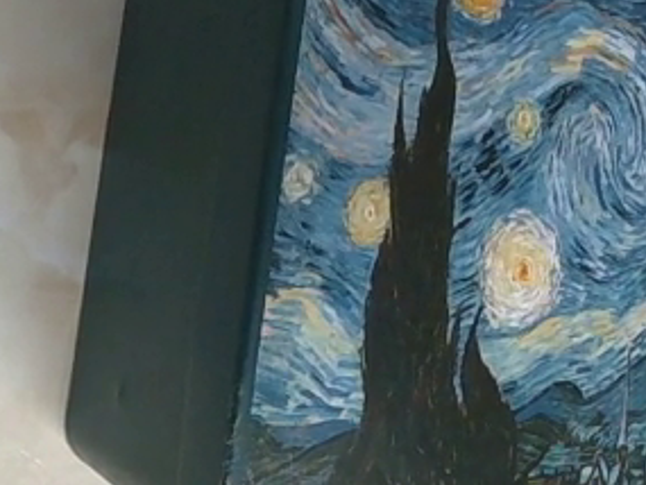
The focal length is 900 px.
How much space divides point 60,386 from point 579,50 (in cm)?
13.3

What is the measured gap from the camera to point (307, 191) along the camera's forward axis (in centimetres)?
14.4

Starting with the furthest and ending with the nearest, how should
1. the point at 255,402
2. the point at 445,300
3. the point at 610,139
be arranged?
the point at 610,139, the point at 445,300, the point at 255,402

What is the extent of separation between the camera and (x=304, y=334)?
0.481 ft

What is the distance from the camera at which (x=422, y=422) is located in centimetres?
16.4

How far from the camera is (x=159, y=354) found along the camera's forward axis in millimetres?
165

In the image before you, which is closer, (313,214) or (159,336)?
(313,214)

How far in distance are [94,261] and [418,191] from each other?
0.08 metres

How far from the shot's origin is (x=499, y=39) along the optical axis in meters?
0.17

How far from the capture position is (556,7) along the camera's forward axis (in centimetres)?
17.3

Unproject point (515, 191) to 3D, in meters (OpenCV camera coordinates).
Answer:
(0.037, -0.010, 0.172)

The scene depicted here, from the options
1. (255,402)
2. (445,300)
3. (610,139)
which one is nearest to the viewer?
(255,402)

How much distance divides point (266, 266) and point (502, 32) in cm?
6.5

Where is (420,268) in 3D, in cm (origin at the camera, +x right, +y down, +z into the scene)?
(1.7, 0.4, 16.0)

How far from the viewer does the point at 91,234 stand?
0.661ft

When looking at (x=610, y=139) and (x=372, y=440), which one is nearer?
(x=372, y=440)

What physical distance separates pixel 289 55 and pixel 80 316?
92 millimetres

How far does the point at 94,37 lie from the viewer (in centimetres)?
19.7

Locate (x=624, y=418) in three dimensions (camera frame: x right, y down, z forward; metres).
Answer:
(0.066, 0.038, 0.200)

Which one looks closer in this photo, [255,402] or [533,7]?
[255,402]

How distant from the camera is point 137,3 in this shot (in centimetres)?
19.3

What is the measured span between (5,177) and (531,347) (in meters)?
0.12

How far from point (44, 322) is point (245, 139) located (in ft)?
0.26
